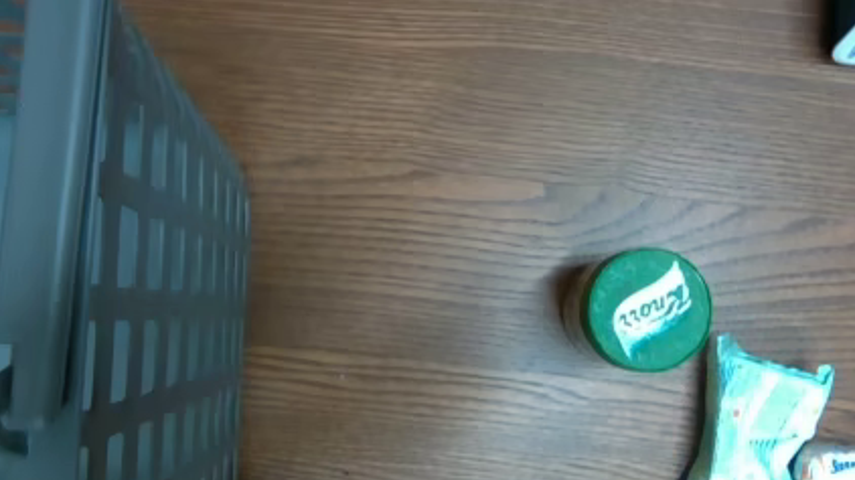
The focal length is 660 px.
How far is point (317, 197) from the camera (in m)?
0.422
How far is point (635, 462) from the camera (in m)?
0.422
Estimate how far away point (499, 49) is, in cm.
43.0
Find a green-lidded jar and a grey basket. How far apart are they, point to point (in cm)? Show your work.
Green-lidded jar: pixel (637, 304), depth ~ 33.5 cm
Grey basket: pixel (39, 201), depth ~ 14.8 cm
Difference in the image plane ~ 18.2 cm
Depth difference = 33.5 - 14.8 = 18.7 cm
Distance = sqrt(difference in the image plane**2 + depth difference**2) = sqrt(18.2**2 + 18.7**2) = 26.1 cm
